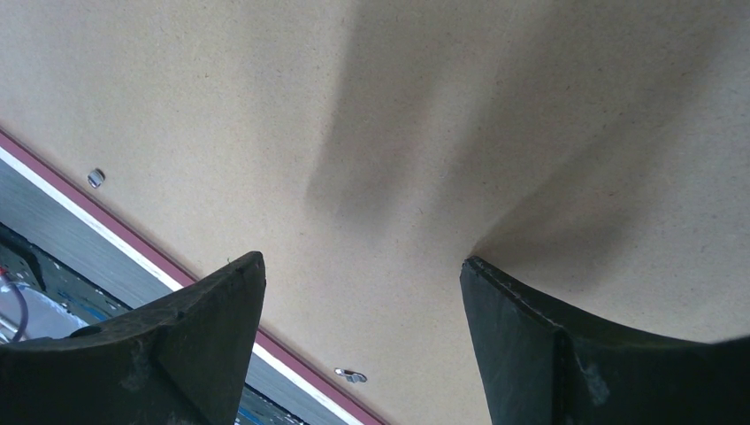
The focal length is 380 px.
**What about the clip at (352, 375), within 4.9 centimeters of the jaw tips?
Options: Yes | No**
No

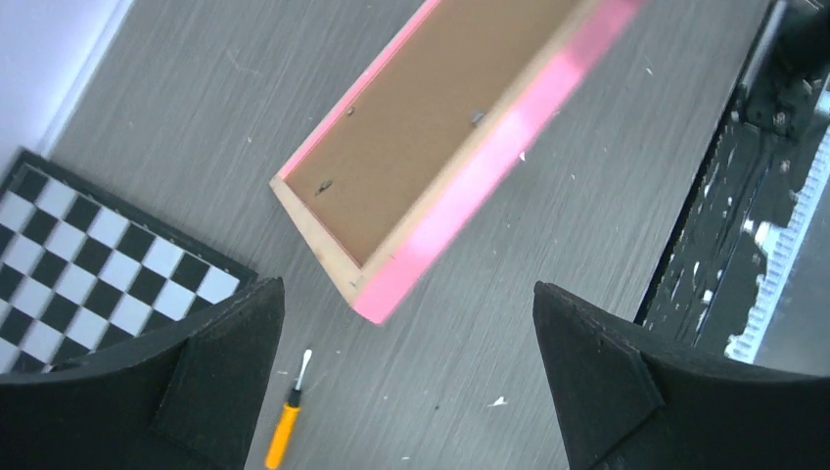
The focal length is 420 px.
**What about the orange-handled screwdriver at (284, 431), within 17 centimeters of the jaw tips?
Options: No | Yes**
No

